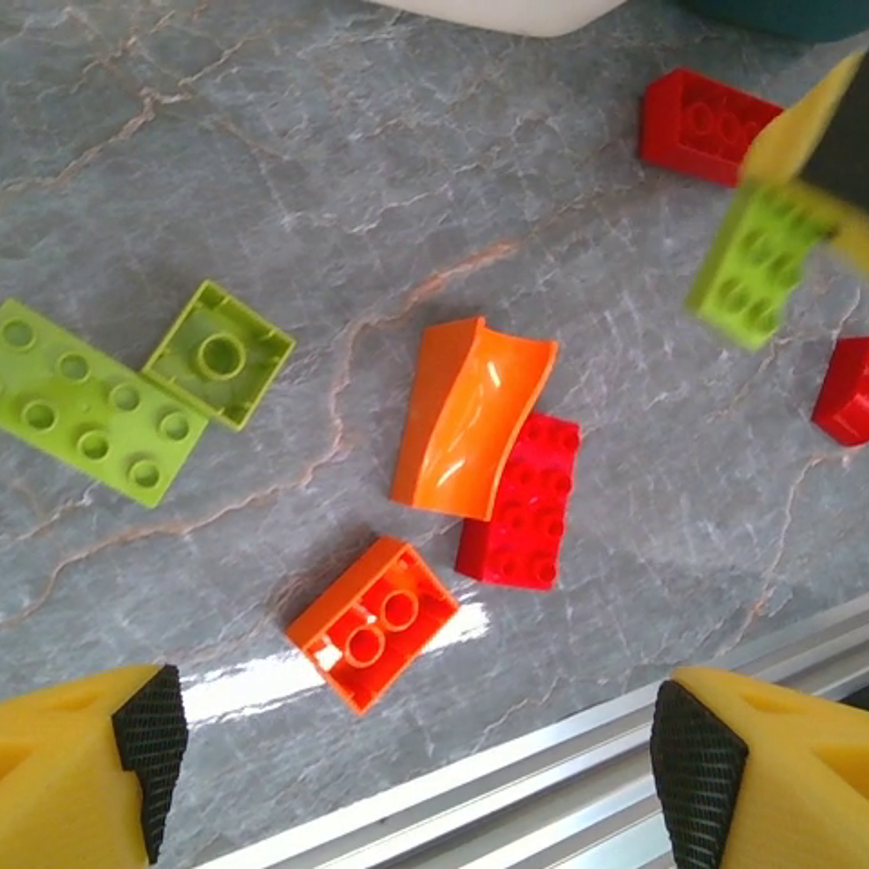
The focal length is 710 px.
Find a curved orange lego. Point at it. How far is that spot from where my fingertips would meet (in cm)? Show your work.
Where the fingertips would meet: at (418, 699), depth ≈ 9.4 cm
Curved orange lego: at (480, 379), depth ≈ 23.5 cm
Forward = object depth − fingertip depth = 23.5 − 9.4 = 14.1 cm
Right of the fingertips ≈ 2.2 cm
Down from the fingertips ≈ -5.3 cm
Straight-line distance = √(forward² + right² + down²) = √(14.1² + 2.2² + (-5.3)²) = 15.2 cm
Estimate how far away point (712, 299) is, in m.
0.22
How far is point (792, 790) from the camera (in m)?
0.06
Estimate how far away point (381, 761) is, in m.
0.25
